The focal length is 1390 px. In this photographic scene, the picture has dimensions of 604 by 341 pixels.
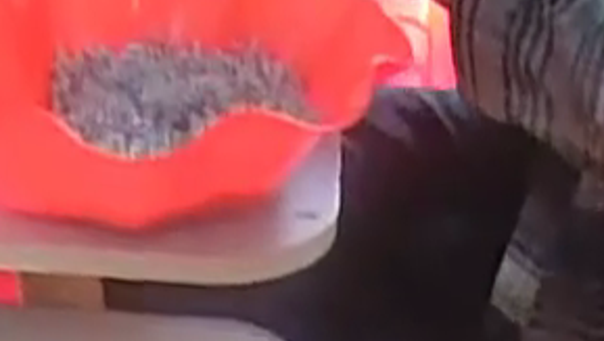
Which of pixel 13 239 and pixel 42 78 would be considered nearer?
pixel 13 239

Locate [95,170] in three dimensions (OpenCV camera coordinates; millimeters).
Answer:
(-72, 0, 492)

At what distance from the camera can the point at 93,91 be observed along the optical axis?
63.0 cm

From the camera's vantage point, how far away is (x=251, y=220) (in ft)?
1.811

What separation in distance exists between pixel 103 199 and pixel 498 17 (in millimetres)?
291

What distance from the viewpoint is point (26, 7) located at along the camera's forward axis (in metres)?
0.653

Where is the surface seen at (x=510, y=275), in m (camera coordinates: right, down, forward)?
(0.125, 0.062, 0.821)

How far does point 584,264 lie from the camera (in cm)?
78.6

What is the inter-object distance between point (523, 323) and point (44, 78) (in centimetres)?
32.9

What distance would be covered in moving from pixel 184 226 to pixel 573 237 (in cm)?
31.7

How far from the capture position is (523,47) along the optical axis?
2.355ft

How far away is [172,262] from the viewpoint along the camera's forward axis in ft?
1.817

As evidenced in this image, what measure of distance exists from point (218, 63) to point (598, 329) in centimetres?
29.0

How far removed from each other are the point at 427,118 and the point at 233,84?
0.291 m

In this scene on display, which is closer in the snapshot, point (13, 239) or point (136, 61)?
point (13, 239)

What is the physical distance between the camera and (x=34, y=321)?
0.616 metres

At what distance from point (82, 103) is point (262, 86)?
0.080 meters

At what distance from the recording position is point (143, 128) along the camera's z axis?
22.62 inches

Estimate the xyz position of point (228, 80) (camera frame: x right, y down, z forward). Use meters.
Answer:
(-0.033, -0.040, 0.630)

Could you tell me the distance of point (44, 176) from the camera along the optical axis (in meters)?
0.514
